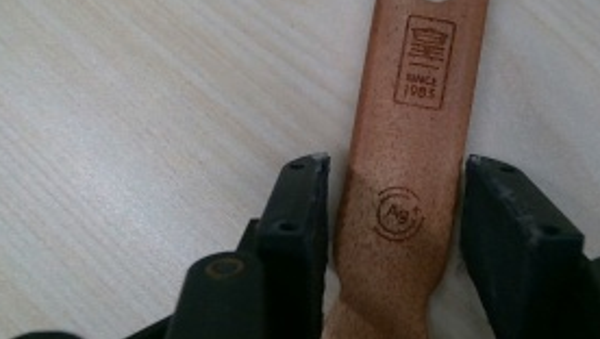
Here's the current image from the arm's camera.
How far away from the viewer does pixel (348,5) sit, in inches? Answer: 4.5
The flat reddish-brown wooden utensil handle @ (411,124) is how far from the camera, in inches? Answer: 3.5
From the camera, how far is pixel (216,290), in inches? Answer: 2.5
closer one? pixel (457,248) / pixel (240,209) Answer: pixel (457,248)
